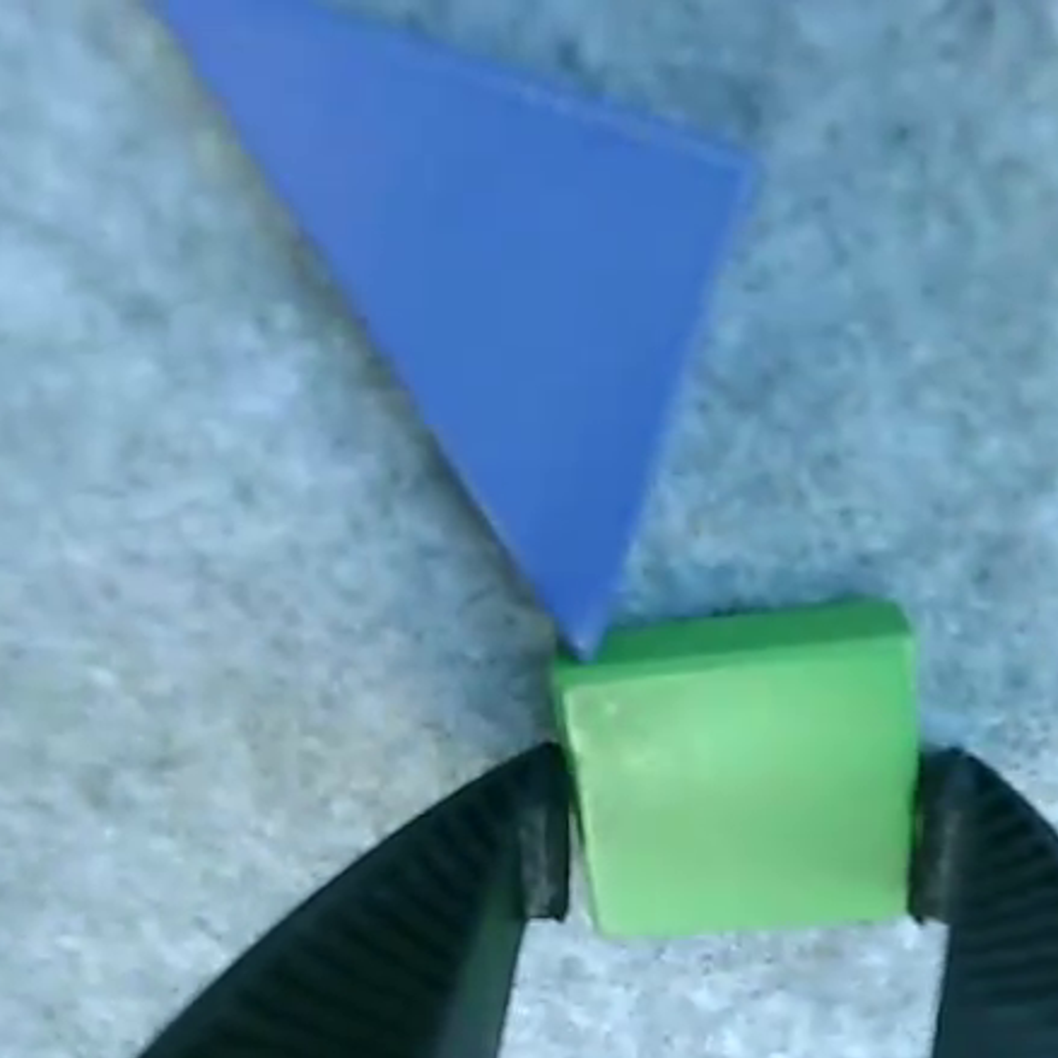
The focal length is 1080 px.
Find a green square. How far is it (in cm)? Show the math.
Pixel: (738, 760)
Endpoints: (576, 786), (916, 755)
Apparent size = sqrt((916 - 576)^2 + (786 - 755)^2) = 341 px
Physical size ≈ 3.3 cm
Depth = focal length * physical size / apparent size = 1080 * 3.3 / 341 = 10.5 cm
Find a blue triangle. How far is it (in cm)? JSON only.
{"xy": [500, 268], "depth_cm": 9.0}
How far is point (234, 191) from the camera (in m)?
0.093
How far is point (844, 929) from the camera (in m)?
0.131
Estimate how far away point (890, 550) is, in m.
0.109
